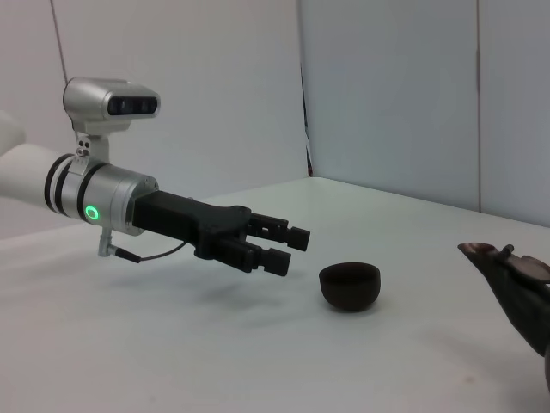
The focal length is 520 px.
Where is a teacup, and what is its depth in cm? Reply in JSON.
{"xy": [351, 286], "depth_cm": 42.0}
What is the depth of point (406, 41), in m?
0.724
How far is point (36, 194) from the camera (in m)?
0.472
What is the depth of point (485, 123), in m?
0.645
